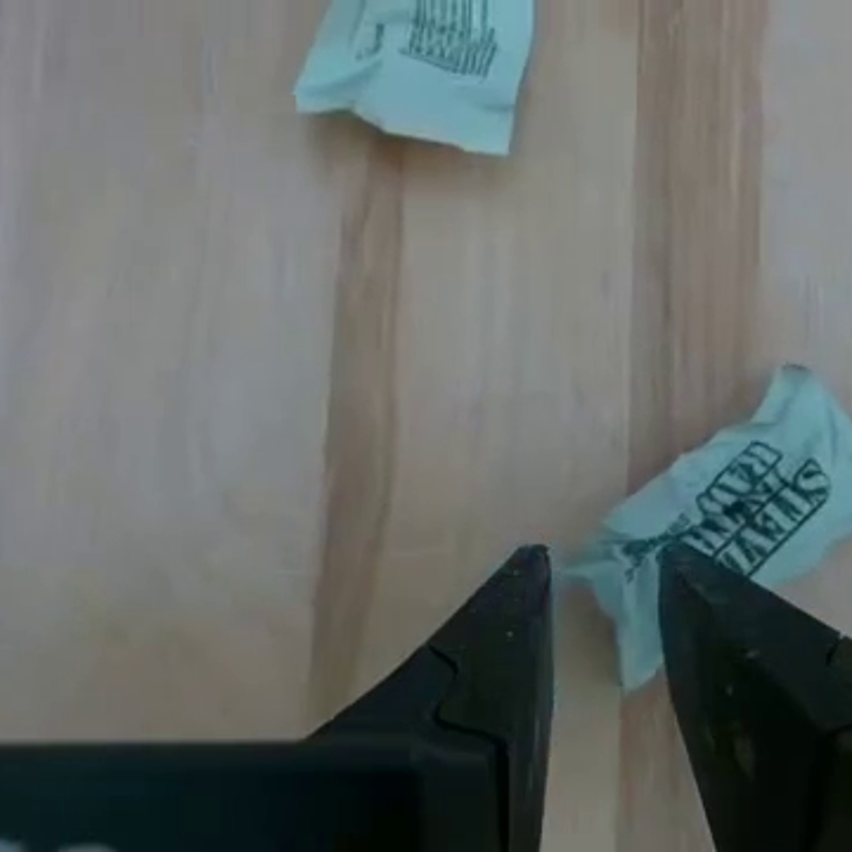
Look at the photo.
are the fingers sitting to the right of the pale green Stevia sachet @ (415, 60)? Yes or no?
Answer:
Yes
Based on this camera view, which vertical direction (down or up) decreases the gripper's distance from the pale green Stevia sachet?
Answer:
Up
